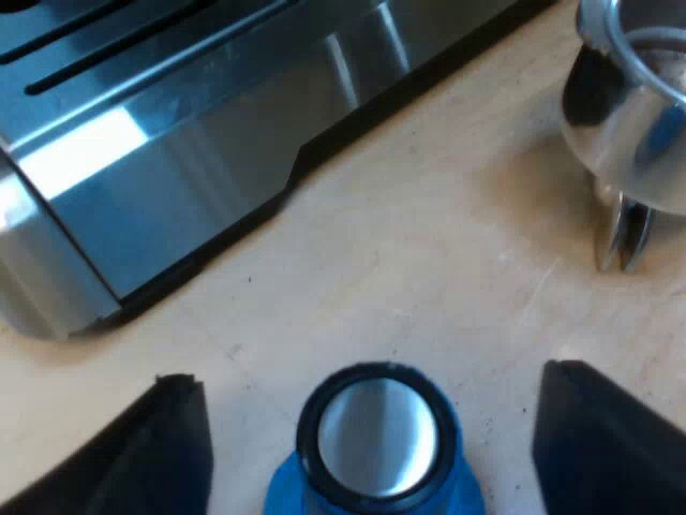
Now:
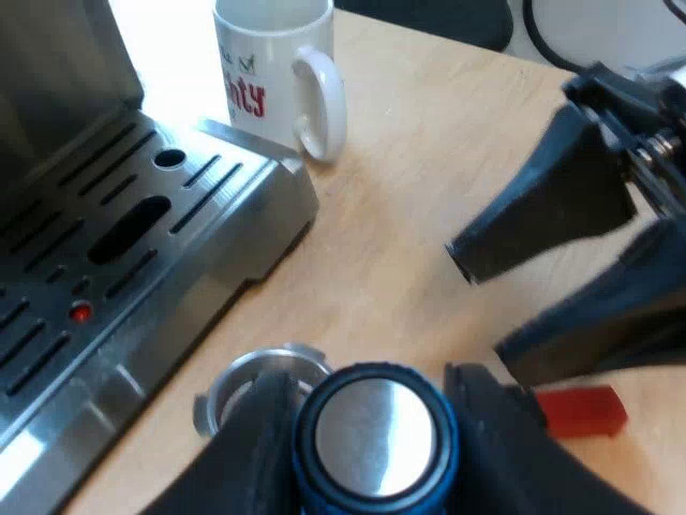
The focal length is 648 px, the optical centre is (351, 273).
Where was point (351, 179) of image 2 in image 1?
out of view
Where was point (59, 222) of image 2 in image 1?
out of view
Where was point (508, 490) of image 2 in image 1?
on the gripper
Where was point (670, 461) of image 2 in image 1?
out of view
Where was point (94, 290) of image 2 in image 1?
out of view
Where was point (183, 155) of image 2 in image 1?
out of view
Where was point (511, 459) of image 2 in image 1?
on the gripper
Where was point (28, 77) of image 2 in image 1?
out of view
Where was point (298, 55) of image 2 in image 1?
out of view
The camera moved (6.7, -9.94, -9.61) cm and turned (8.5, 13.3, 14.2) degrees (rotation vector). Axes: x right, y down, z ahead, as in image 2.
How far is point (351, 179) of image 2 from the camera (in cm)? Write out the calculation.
In image 1: out of view, so can't triangulate
Depth by eye: about 46.6 cm
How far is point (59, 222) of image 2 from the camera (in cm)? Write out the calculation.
In image 1: out of view, so can't triangulate
Depth by eye: about 35.0 cm
